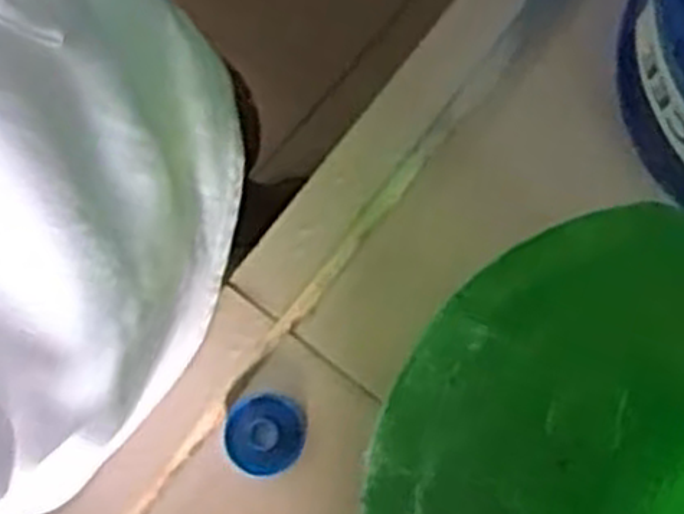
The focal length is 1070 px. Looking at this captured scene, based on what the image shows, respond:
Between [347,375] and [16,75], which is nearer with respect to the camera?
[16,75]

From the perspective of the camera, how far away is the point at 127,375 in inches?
20.00

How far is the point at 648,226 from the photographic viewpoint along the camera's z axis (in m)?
0.41

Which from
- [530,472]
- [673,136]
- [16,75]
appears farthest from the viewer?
[673,136]

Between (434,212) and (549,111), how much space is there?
0.13 m

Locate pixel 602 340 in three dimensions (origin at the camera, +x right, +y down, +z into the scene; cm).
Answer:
(9.5, 3.1, 38.5)

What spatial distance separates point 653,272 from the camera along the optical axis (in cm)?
40.1

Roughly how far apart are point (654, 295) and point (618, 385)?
42mm

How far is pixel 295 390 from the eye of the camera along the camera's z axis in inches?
30.74

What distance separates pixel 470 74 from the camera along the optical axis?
801 millimetres

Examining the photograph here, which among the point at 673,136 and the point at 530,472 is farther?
the point at 673,136

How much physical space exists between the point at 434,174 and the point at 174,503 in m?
0.34

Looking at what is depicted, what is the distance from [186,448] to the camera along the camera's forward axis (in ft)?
2.52

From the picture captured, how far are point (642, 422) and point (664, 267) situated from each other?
0.228ft

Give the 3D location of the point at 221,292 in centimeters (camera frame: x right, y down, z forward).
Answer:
(-8.6, 2.6, 77.9)

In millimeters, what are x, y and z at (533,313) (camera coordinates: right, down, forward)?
(73, 21, 401)

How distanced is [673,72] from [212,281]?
342 millimetres

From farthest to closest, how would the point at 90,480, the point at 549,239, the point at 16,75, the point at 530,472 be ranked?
the point at 90,480 → the point at 549,239 → the point at 530,472 → the point at 16,75

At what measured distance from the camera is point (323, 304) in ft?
2.65

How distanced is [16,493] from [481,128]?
0.43 metres

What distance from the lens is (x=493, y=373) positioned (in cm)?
39.3

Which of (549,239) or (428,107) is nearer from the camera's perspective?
(549,239)

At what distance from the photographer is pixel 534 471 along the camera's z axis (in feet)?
1.21
